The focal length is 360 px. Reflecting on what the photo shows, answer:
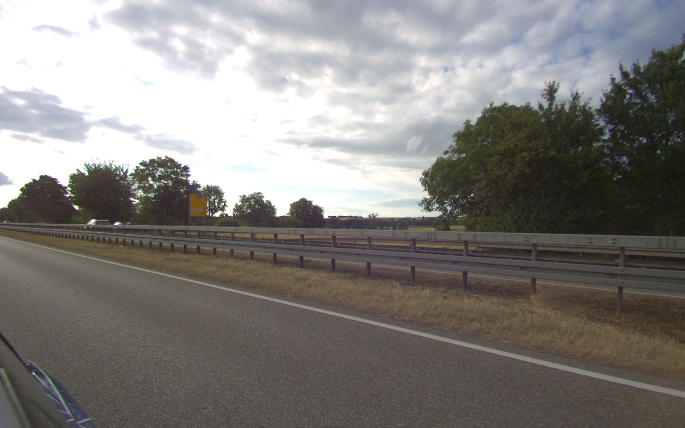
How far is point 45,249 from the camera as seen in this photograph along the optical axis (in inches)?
764

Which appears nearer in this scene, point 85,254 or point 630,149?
point 85,254

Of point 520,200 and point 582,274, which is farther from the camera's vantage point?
point 520,200

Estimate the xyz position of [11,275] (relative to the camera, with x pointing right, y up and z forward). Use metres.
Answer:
(-8.96, -1.67, 9.79)

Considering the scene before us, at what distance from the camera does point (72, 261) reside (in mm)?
12800

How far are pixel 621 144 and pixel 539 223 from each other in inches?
201

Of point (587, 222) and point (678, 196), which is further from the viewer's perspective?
point (587, 222)

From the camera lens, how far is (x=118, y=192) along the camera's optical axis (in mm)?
60801

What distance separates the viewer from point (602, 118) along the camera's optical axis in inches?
629

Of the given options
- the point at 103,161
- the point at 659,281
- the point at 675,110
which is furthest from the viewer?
the point at 103,161

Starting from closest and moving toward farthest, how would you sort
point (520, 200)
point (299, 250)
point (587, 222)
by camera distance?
point (299, 250) < point (587, 222) < point (520, 200)

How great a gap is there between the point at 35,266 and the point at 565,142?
2170cm

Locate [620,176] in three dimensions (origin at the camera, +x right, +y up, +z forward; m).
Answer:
(13.78, 1.70, 17.34)

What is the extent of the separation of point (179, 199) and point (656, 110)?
43644mm

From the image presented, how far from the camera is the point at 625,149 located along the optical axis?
48.8 feet

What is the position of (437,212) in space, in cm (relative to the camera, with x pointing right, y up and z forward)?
(794, 4, 2817)

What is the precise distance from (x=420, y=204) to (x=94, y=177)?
55.4 metres

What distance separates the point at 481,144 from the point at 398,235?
1775 cm

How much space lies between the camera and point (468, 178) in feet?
77.2

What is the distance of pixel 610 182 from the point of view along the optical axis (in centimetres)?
1568

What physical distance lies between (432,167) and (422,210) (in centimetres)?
381

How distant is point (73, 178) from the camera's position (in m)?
63.8

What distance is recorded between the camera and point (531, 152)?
55.5 ft
